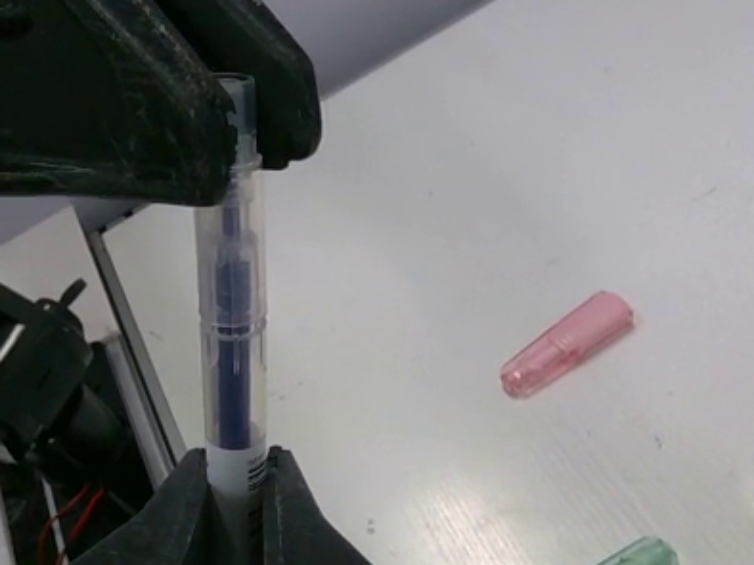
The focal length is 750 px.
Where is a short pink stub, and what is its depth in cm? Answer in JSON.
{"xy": [603, 318], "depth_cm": 43.6}
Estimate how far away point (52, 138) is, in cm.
10.7
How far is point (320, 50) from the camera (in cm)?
70.9
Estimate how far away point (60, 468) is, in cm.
48.3
